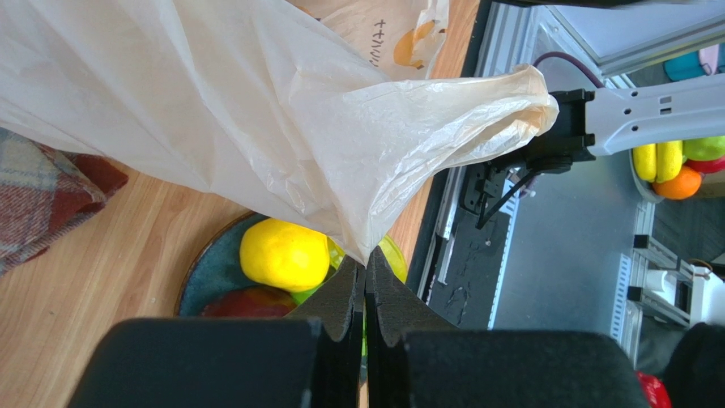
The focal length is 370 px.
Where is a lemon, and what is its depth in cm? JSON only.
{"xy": [283, 248], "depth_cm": 28.4}
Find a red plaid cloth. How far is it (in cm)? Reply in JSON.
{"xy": [59, 186], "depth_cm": 23.7}
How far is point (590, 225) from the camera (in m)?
0.66
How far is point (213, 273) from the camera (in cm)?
30.7
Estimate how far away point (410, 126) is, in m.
0.12
